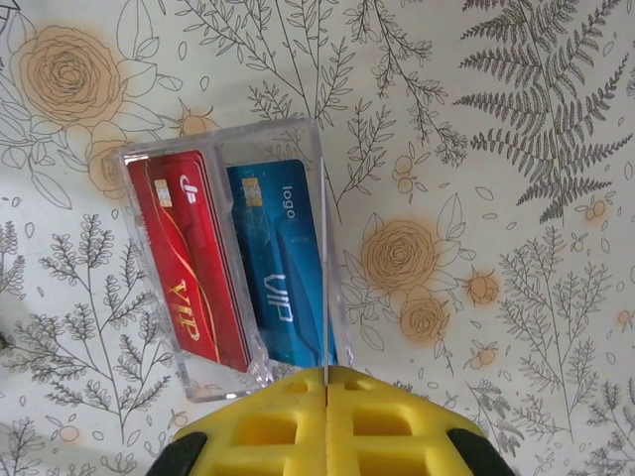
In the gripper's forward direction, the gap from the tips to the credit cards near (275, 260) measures 6.0cm.
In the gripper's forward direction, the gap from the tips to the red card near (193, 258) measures 6.4cm.
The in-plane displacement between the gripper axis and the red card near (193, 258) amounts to 5.0cm left and 0.1cm up.
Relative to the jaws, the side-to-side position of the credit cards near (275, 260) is 1.8cm left.
